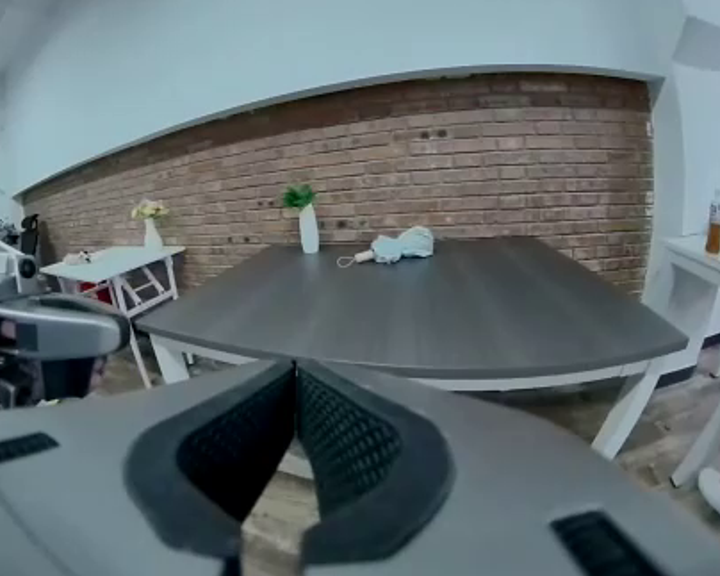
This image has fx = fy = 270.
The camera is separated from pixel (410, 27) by seven hundred thirty-four millimetres.
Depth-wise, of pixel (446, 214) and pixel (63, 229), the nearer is pixel (446, 214).
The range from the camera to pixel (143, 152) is one thousand one hundred sixty-seven millimetres.
